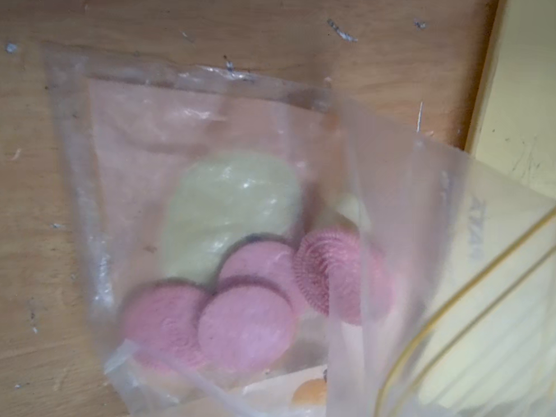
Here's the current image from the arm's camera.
Depth to the spot at pixel (63, 137), please.
Answer:
The spot at pixel (63, 137) sits 158 mm from the camera.
Depth estimate for the spot at pixel (129, 320), please.
Answer:
The distance from the camera to the spot at pixel (129, 320) comes out to 179 mm.
What depth does the camera see the spot at pixel (13, 258) at?
Answer:
The distance from the camera to the spot at pixel (13, 258) is 167 mm.
